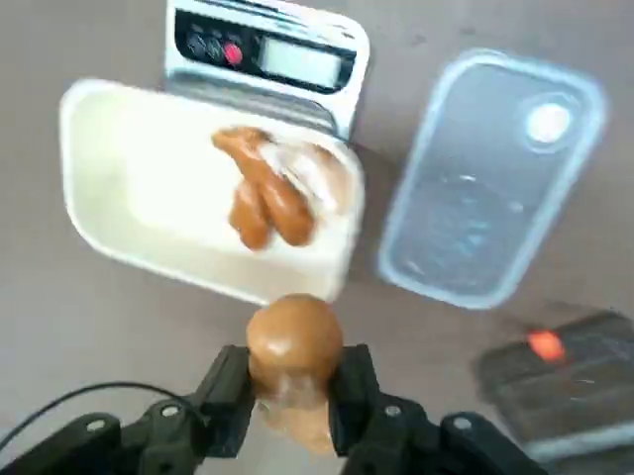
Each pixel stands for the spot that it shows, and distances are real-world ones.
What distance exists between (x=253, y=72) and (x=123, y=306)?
29.4cm

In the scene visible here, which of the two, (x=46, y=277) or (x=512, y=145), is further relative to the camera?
(x=46, y=277)

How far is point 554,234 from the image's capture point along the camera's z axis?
11.58 inches

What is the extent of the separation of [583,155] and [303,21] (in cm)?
21.7

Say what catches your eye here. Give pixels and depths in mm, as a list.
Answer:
- cream square bowl (130, 188): 301 mm
- scale (266, 55): 272 mm

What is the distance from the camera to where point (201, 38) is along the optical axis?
0.276m

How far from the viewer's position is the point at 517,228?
0.297 meters

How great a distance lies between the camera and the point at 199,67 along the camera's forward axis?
0.932 ft

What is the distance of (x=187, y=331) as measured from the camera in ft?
1.359

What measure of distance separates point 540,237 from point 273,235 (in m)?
0.206

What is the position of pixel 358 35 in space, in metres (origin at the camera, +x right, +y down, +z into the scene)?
(0.025, -0.139, 0.255)

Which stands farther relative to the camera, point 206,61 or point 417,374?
point 417,374

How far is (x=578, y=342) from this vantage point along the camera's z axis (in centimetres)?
32.4

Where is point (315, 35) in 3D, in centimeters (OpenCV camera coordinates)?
(-0.3, -14.2, 26.1)

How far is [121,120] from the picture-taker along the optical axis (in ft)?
0.886

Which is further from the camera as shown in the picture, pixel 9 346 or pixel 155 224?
pixel 9 346

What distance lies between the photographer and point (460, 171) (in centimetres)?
29.0

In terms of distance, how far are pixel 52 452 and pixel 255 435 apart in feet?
1.383
